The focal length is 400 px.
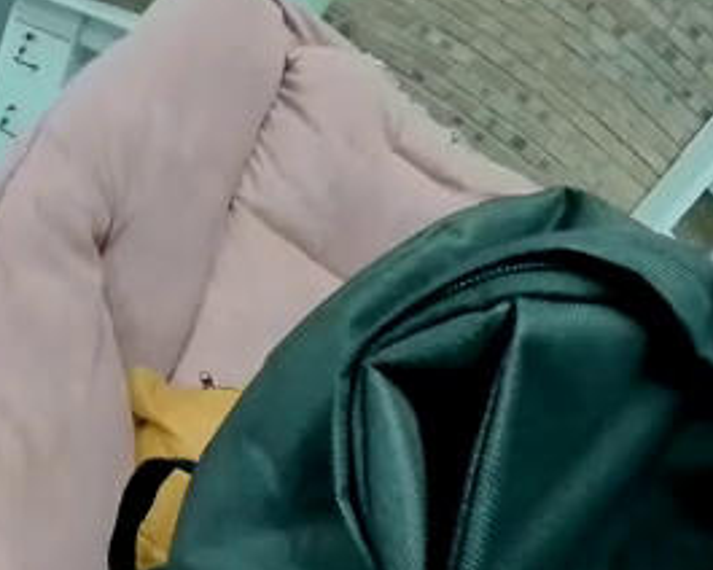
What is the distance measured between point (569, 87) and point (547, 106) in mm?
88

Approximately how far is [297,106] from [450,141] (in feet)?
0.559

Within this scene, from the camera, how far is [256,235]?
0.398 m

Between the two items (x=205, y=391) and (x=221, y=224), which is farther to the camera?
(x=221, y=224)

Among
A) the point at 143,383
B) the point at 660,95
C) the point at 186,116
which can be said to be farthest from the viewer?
the point at 660,95

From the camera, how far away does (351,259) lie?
433mm

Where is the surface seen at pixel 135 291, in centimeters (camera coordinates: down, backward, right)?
(-0.1, -29.5, -15.9)

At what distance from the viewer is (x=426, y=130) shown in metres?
0.443

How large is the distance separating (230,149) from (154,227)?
101 mm

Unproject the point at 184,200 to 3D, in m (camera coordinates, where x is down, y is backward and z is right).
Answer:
(-0.069, -0.327, -0.133)

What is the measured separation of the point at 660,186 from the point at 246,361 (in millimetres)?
1229

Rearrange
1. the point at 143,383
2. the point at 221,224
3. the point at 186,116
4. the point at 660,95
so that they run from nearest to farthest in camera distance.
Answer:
the point at 143,383 < the point at 186,116 < the point at 221,224 < the point at 660,95

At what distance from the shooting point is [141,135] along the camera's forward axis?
0.288m

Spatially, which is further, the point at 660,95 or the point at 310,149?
the point at 660,95

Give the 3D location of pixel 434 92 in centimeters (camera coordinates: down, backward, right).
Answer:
(-59.9, -125.4, 21.5)

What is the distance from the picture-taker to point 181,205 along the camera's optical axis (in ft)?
1.071

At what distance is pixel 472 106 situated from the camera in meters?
1.230

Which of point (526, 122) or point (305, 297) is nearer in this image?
point (305, 297)

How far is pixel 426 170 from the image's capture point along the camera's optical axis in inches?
17.22

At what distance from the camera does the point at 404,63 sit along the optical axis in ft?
4.131

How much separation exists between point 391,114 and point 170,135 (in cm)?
21.1

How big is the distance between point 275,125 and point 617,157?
1.150 meters

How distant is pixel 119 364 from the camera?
27.4cm
